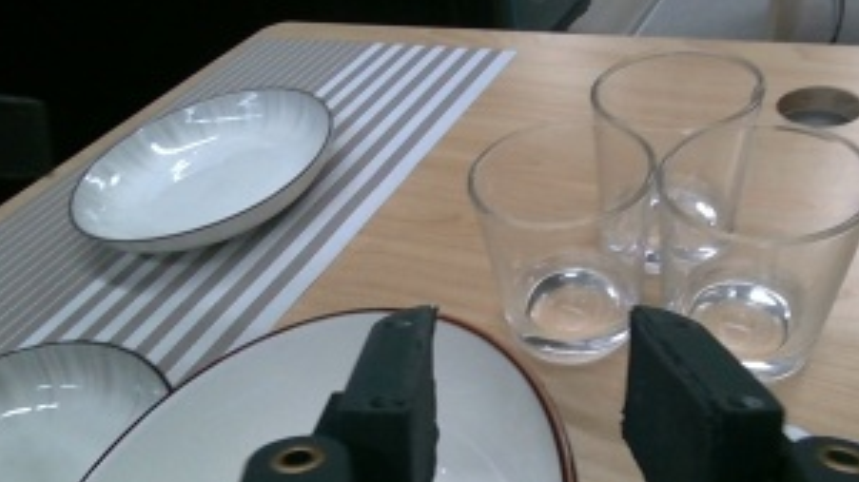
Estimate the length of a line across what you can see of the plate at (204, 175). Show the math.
True size ≈ 17.5 cm
Edge pixels: (76, 222), (332, 125)
Apparent size = sqrt((332 - 76)^2 + (222 - 125)^2) = 274 px
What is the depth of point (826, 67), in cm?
41.5
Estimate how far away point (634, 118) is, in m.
0.298
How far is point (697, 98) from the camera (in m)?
0.294
